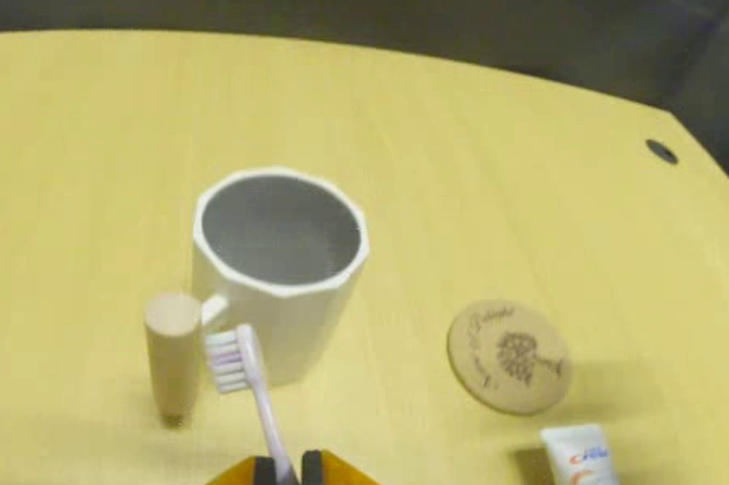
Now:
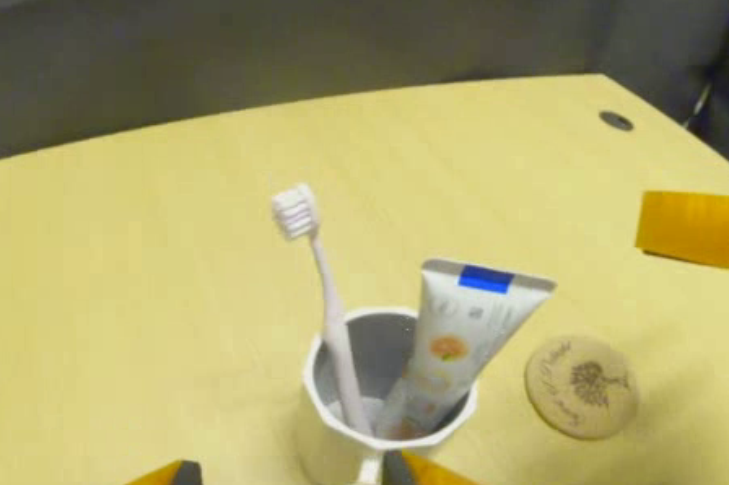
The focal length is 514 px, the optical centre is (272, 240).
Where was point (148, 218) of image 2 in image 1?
[161, 101]
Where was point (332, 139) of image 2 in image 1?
[362, 81]
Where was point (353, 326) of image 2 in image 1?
[257, 181]
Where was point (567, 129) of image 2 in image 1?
[606, 143]
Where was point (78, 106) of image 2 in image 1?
[146, 7]
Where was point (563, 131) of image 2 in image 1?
[602, 143]
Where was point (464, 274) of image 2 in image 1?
moved
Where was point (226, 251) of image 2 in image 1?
[215, 138]
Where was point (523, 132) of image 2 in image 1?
[555, 125]
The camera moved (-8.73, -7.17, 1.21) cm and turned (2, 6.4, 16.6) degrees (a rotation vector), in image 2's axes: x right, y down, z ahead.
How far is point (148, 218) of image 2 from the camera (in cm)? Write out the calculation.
Same point in image 1: (161, 101)
Lens distortion: too large to triangulate
Estimated depth: about 45.8 cm
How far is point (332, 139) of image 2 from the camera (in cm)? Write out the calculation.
Same point in image 1: (362, 81)
Lens distortion: too large to triangulate
Estimated depth: about 55.8 cm
